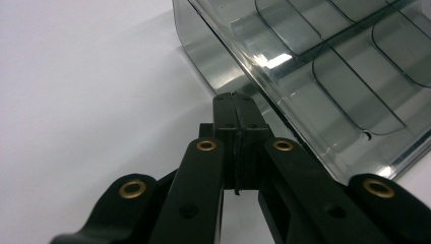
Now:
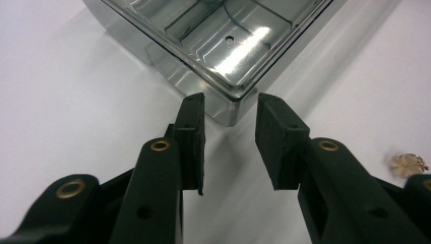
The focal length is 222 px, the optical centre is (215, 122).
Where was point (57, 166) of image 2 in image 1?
hidden
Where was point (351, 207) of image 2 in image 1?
on the gripper
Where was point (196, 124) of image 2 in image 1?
on the gripper
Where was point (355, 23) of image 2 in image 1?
out of view
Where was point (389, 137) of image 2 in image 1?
out of view
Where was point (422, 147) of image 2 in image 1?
out of view
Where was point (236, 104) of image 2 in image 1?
moved
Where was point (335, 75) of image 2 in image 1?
out of view
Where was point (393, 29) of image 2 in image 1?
out of view
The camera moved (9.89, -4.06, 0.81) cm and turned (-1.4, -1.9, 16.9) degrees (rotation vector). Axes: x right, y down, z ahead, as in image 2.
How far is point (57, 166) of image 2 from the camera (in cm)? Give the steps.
Match in image 1: hidden, so can't triangulate
Depth by eye ≈ 12.5 cm
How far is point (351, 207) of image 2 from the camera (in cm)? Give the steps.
Match in image 1: it moves with the camera, so can't triangulate
Depth by eye ≈ 5.0 cm
